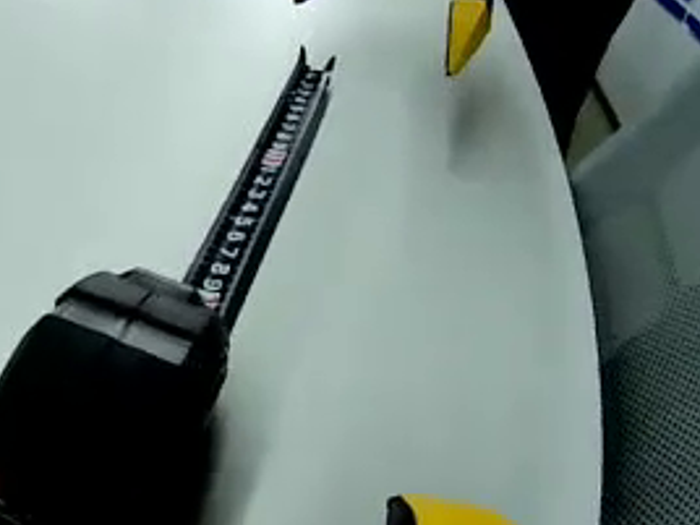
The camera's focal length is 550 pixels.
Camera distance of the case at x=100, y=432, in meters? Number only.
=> 0.094
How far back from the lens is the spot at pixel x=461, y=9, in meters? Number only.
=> 0.316
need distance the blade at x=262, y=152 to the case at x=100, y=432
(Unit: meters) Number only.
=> 0.205
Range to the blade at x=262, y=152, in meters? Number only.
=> 0.278
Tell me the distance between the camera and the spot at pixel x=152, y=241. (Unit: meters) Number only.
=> 0.229
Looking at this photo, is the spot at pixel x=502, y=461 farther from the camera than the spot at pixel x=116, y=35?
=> no
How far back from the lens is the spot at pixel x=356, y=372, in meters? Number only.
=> 0.221
